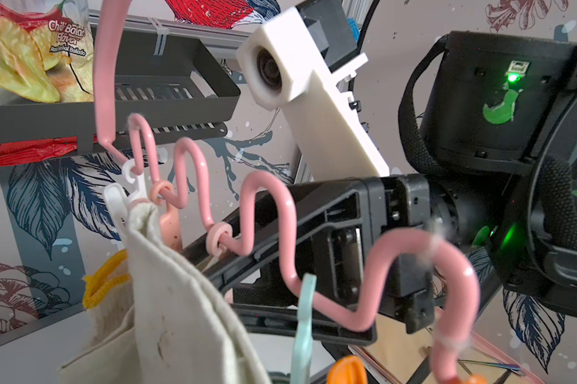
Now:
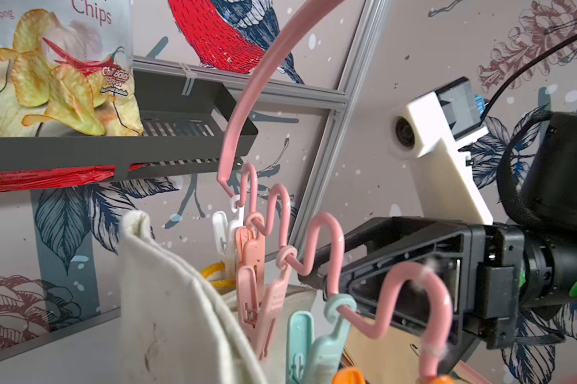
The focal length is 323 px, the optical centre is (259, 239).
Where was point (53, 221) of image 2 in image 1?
[28, 203]
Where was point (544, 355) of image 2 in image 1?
[553, 317]
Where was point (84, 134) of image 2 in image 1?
[33, 101]
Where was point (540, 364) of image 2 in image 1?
[549, 327]
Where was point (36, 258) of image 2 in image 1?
[14, 244]
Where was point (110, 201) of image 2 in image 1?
[89, 178]
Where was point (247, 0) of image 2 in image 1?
out of view
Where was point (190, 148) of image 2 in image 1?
[163, 113]
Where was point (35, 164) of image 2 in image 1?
out of view
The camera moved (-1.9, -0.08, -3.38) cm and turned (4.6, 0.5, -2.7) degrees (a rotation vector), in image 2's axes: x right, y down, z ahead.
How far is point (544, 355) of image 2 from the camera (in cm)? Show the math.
Match in image 1: (553, 317)
Lens distortion: small, but non-square pixels can throw off triangulation
Estimated depth ≈ 62.7 cm
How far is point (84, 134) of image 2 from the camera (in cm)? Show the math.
Match in image 1: (33, 101)
Lens distortion: small, but non-square pixels can throw off triangulation
Estimated depth ≈ 31.6 cm
